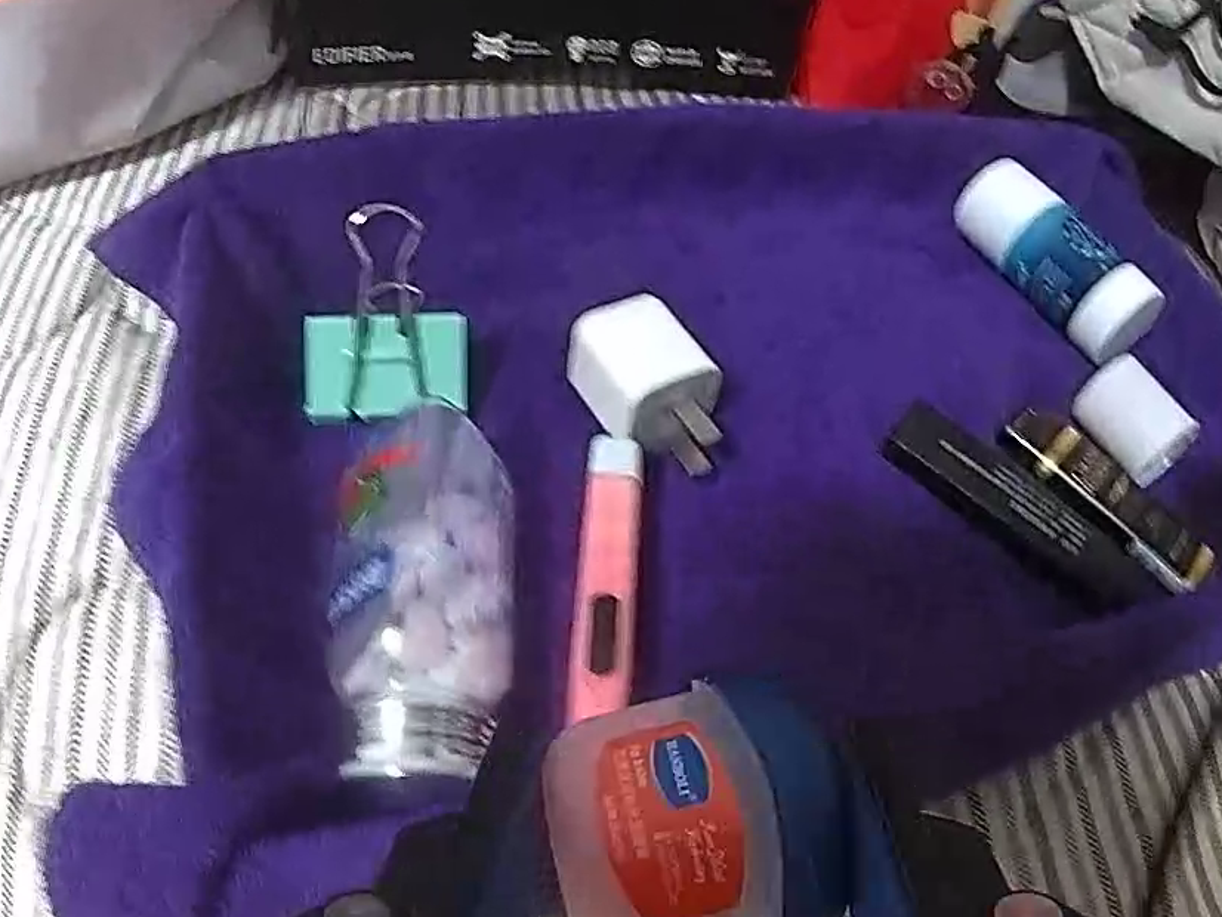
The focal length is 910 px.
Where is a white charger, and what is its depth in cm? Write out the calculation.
Position in the image: (645, 374)
Edge pixels: (587, 310), (702, 448)
Span in pixels = sqrt((702 - 587)**2 + (448 - 310)**2) = 180 px
Real span ~ 4.5 cm
Distance from the camera = focal length * real span / span in pixels = 910 * 4.5 / 180 = 22.8 cm
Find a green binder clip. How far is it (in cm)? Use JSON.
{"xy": [382, 363], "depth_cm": 21.9}
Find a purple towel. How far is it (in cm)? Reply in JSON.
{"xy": [823, 315], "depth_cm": 27.9}
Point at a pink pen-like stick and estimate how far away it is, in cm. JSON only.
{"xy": [611, 574], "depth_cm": 19.5}
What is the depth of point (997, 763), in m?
0.199
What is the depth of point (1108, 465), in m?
0.252
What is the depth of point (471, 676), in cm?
16.8
